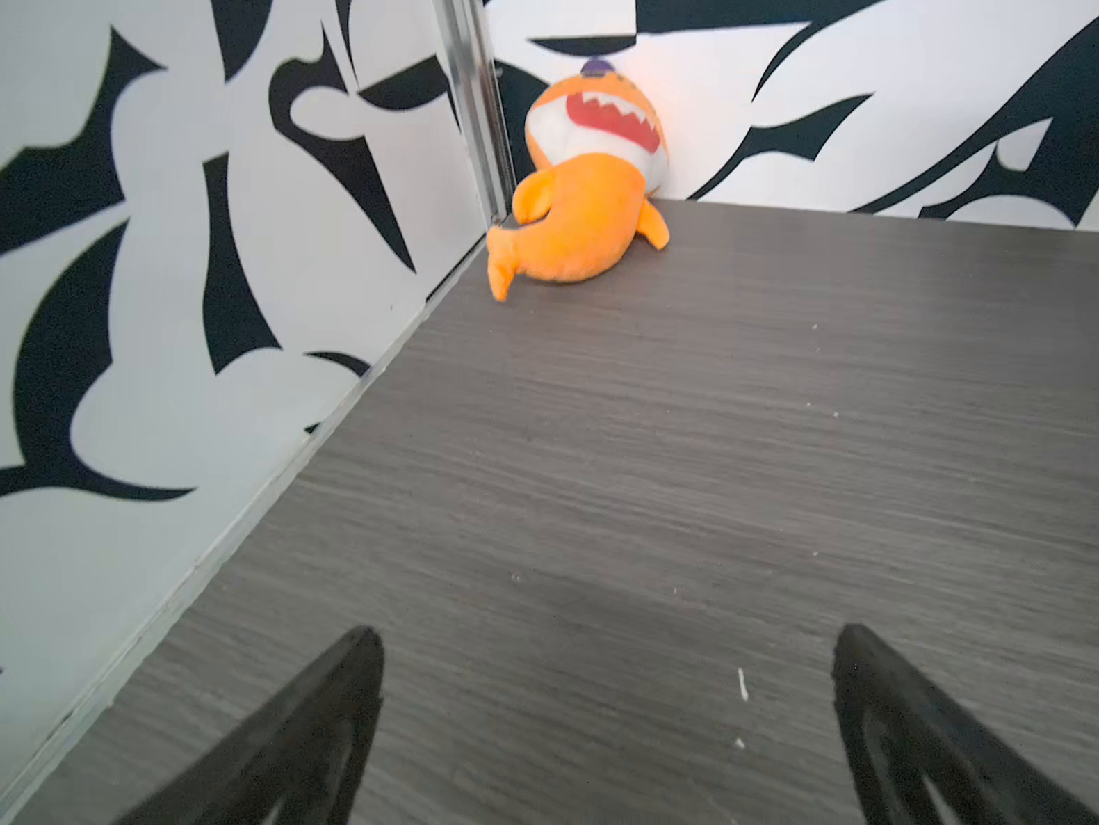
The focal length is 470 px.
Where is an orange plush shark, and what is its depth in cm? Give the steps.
Position in the image: (592, 122)
Edge pixels: (546, 89), (593, 275)
Apparent size = sqrt((593 - 546)**2 + (275 - 89)**2) = 192 px
Actual size ~ 15.3 cm
Distance from the camera = focal length * actual size / apparent size = 470 * 15.3 / 192 = 37.5 cm
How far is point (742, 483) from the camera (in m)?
0.239
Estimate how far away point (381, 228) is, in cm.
38.9
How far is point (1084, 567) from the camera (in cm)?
19.9
